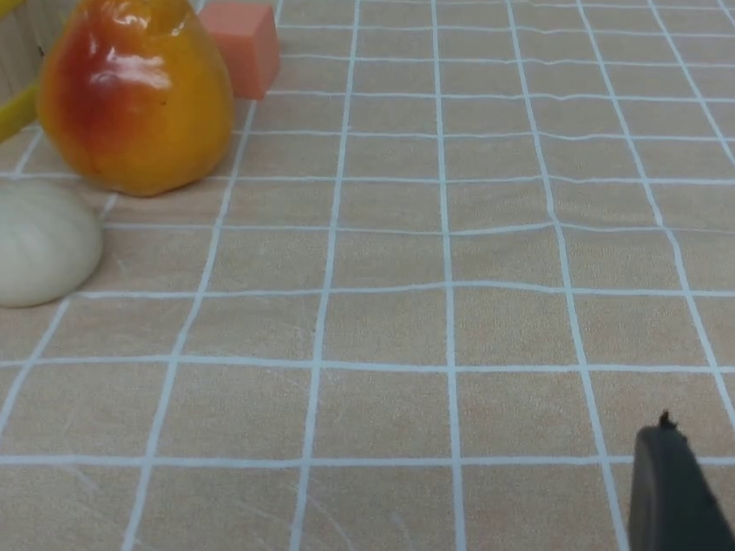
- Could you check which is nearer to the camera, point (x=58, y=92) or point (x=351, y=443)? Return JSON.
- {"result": "point (x=351, y=443)"}
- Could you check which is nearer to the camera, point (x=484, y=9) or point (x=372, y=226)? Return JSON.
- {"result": "point (x=372, y=226)"}
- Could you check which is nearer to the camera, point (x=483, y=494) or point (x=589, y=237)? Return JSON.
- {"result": "point (x=483, y=494)"}
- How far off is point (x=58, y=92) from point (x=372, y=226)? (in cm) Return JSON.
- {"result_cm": 13.2}
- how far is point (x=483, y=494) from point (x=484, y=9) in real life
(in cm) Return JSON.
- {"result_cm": 35.2}
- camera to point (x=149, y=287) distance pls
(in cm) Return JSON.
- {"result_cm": 31.1}
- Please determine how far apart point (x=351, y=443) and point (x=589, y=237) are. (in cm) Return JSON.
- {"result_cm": 14.1}
